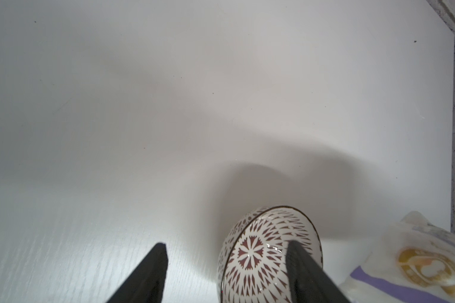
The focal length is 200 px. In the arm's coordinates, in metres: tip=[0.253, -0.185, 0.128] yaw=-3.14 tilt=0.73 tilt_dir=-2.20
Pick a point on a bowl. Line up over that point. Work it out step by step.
Bowl: at (252, 271)
Going straight down, the gripper lands at: (175, 199)
Gap right in the image ≈ 0.075 m
Gap up in the image ≈ -0.070 m
Image right, in the arm's axes = (cos(yaw), sin(yaw)) = (cos(-3.14), sin(-3.14)) = (-1.000, -0.002)
Image up, in the arm's axes = (-sin(yaw), cos(yaw)) = (0.002, -1.000)
Move = gap right · image right + gap up · image up = 0.075 · (-1.000, -0.002) + (-0.070) · (0.002, -1.000) = (-0.075, 0.070) m
New position = tip + move = (0.253, -0.185) + (-0.075, 0.070) = (0.178, -0.115) m
Distance to move = √((-0.075)² + 0.070²) = 0.103 m
Lined up before the move (within 0.02 m)? 0.103 ≥ 0.02, so no
